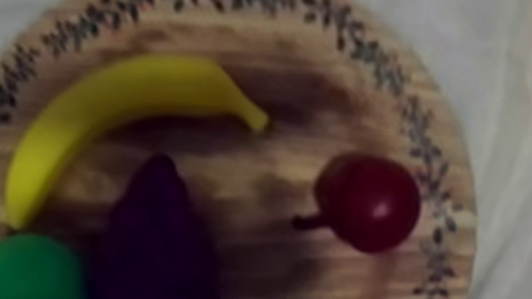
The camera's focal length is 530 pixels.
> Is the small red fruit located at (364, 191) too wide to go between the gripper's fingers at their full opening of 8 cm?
nope
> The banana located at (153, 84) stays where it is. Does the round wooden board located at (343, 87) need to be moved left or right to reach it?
left
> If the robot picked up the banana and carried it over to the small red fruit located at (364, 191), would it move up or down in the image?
down
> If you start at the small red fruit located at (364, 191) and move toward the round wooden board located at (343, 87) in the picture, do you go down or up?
up
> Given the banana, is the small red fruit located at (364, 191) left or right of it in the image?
right
